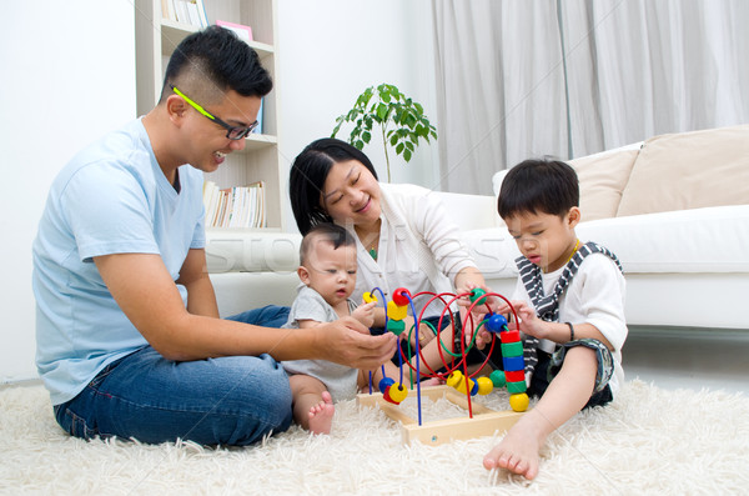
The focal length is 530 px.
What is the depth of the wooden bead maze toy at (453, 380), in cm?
88.9
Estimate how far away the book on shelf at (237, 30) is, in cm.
250.4
